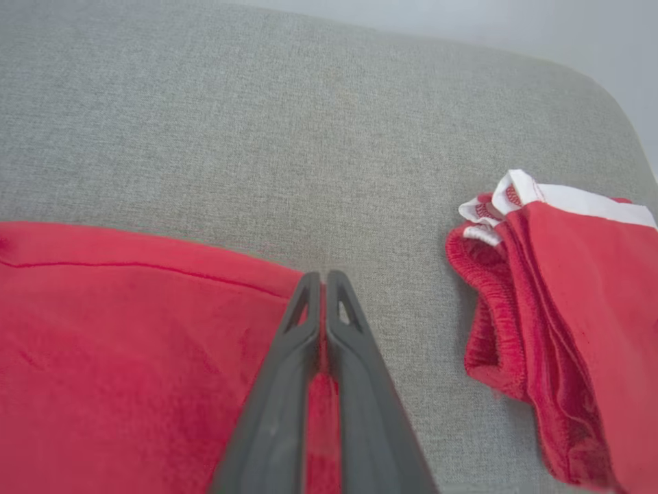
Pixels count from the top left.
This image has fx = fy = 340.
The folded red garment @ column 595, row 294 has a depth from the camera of 5.8 in.
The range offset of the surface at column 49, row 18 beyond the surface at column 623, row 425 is 4.2 in.
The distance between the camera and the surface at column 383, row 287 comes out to 7.0 in.
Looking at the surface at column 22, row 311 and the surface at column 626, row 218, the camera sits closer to the surface at column 22, row 311.
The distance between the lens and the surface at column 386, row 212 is 7.8 in.
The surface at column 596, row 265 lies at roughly 6.5 in from the camera.
